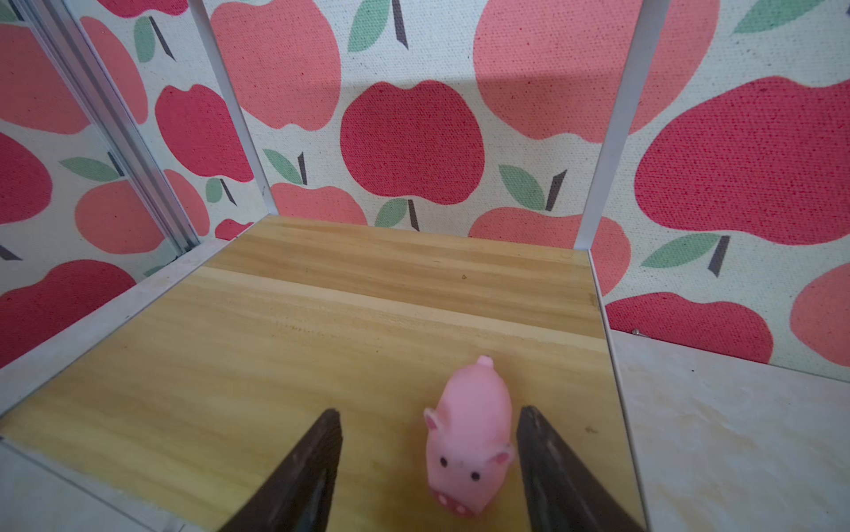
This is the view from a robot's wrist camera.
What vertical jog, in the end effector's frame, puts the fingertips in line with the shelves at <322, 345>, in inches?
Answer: It's 1.2 in down in the gripper's frame.
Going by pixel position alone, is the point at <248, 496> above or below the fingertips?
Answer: In the shot, the point at <248, 496> is below the fingertips.
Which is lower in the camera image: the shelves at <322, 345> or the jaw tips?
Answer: The jaw tips are lower in the camera image.
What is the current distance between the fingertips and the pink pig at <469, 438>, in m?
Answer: About 0.017 m straight-line.
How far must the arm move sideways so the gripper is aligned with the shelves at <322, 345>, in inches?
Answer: That's 2.4 in to the left.
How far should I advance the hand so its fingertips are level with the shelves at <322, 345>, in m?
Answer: 0.069 m or so.
